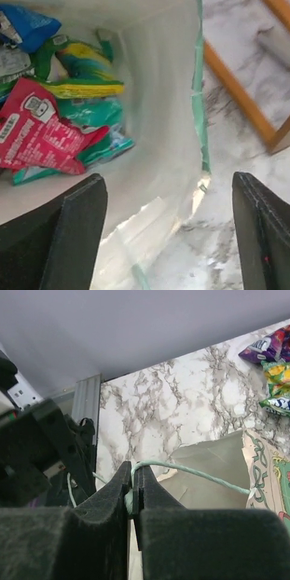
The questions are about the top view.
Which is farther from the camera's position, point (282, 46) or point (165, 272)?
point (282, 46)

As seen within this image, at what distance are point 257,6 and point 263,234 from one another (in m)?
0.57

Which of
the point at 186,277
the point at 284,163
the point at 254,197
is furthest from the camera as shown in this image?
the point at 284,163

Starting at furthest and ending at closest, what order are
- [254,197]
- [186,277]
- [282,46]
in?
[282,46] → [186,277] → [254,197]

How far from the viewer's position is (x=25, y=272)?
0.08 metres

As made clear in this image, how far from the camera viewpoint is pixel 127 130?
389mm

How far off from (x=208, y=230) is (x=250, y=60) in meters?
0.27

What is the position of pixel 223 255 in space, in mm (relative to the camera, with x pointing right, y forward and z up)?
(81, 375, -115)

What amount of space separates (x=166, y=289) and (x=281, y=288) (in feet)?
0.98

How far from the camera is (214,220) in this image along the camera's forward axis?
0.39 meters

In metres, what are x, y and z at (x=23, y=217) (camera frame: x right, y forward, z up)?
(-0.032, 0.101, -0.019)

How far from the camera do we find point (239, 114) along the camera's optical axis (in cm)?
46.6

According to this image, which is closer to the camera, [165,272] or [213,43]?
[165,272]

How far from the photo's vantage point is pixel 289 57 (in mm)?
509

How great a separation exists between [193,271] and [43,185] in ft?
0.56

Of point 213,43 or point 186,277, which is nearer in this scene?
point 186,277

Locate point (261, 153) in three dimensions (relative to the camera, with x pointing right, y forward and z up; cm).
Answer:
(14.5, 44.1, -1.1)

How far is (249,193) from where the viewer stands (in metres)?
0.11

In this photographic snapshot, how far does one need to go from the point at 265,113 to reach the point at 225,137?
0.07m

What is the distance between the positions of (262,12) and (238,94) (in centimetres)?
20.6

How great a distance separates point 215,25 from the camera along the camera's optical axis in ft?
1.78

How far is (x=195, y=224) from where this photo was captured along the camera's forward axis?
0.39 m

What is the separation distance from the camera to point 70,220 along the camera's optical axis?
0.344ft
